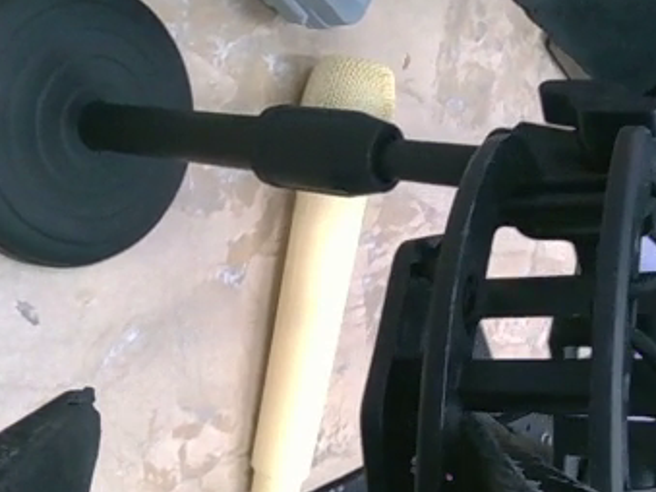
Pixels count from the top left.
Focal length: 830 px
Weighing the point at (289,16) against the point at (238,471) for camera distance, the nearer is the point at (289,16).
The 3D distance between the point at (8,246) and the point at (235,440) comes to 17.7 centimetres.
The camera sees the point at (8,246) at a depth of 29.8 centimetres.
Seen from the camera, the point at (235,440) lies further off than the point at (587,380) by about 29.0 centimetres.
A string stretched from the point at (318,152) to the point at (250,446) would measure 24.6 centimetres.
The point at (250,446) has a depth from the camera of 43.6 centimetres.
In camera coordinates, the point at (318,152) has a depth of 23.3 centimetres.
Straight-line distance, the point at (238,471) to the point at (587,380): 32.4 centimetres.
